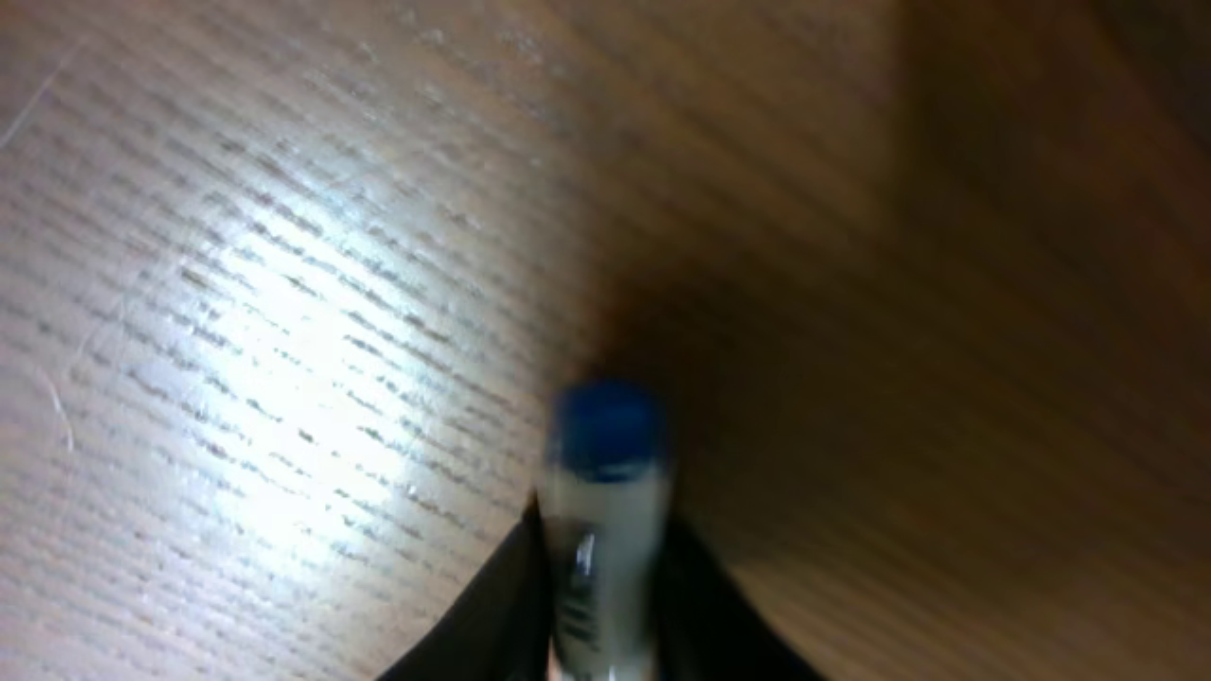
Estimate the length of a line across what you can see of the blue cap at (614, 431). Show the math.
Actual size ≈ 1.4 cm
Opposite edges: (555, 431), (663, 431)
Size in pixels = 663 - 555 = 108 px
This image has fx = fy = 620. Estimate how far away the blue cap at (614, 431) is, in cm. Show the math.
Distance = focal length × actual size / size in pixels = 620 × 1.4 / 108 = 8.0 cm
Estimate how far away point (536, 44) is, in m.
0.073
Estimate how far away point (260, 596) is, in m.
0.101
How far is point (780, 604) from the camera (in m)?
0.103
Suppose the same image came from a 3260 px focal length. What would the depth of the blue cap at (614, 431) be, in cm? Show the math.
Distance = focal length × actual size / size in pixels = 3260 × 1.4 / 108 = 42.3 cm
